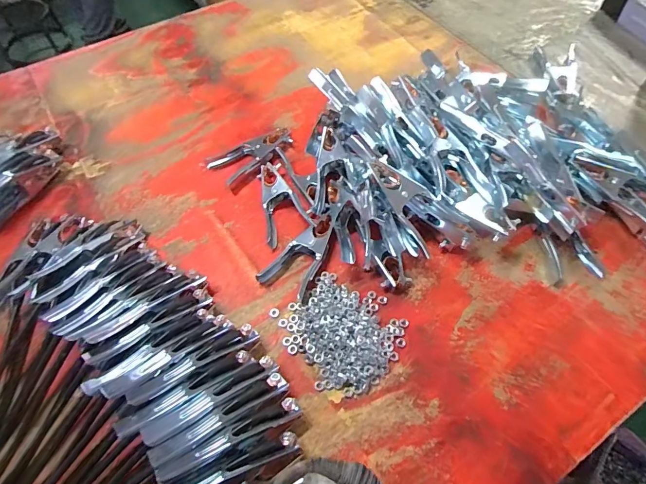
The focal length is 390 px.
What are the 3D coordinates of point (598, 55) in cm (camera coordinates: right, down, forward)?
(62.2, -42.3, 87.4)

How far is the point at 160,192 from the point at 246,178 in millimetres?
153

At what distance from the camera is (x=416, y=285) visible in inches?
23.27

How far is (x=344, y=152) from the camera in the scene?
66.7cm

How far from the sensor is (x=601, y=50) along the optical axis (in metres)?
0.886

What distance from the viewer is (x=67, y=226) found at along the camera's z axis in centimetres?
60.6

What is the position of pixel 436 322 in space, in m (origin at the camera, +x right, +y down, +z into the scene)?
(0.164, 0.116, 0.558)

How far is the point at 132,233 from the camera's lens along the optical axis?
60.1 centimetres

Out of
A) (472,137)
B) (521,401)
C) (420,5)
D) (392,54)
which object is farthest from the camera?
(420,5)

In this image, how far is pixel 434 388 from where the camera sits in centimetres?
50.8

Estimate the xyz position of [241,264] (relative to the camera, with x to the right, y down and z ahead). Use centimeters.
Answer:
(-13.0, 3.6, 61.3)

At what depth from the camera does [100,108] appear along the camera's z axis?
2.678ft

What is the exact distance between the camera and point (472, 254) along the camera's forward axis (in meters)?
0.620

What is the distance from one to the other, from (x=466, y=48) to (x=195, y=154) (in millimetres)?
671

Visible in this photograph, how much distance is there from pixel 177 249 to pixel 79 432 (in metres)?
0.275

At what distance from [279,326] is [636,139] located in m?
0.755

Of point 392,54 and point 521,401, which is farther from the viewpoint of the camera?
point 392,54

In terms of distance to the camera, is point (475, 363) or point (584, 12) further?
point (584, 12)

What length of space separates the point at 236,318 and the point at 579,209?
54.3 cm

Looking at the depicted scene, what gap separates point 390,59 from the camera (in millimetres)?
908

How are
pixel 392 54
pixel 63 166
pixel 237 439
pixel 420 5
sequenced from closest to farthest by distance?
pixel 237 439 < pixel 63 166 < pixel 392 54 < pixel 420 5

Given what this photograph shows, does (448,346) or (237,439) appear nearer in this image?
(237,439)

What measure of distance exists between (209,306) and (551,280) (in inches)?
20.14
